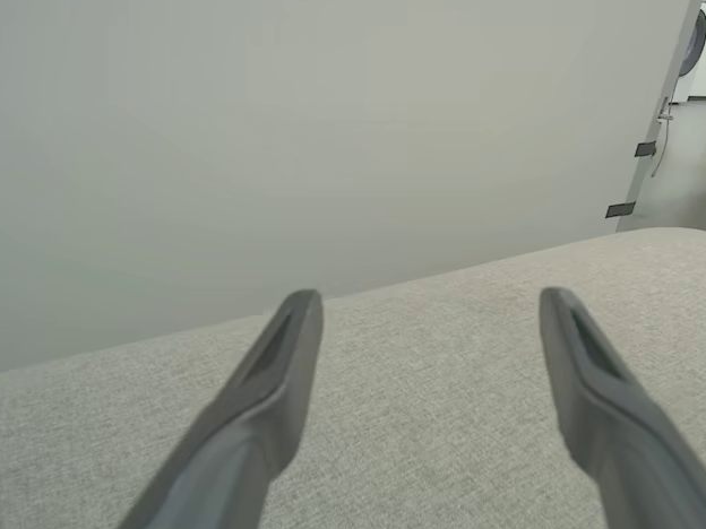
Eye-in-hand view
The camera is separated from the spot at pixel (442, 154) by 23.5 in.
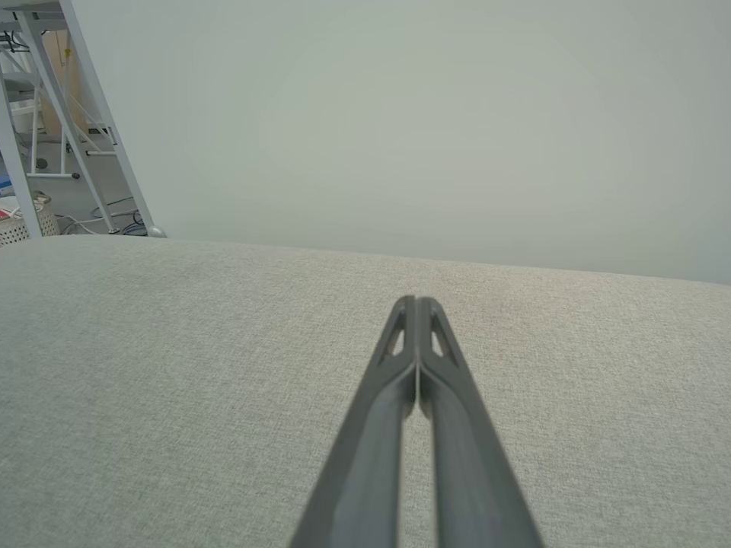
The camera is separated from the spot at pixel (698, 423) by 9.0 in.
